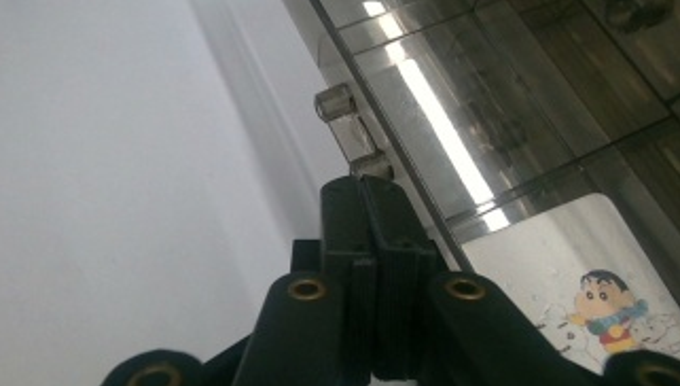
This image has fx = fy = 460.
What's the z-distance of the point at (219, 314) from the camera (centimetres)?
15.9 centimetres
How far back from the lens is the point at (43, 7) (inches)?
7.7 inches
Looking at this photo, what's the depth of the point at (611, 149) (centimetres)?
15.1 centimetres
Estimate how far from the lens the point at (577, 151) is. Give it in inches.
6.4 inches
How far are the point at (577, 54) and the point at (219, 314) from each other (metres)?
0.145 metres
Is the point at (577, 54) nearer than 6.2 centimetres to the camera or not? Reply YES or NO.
NO
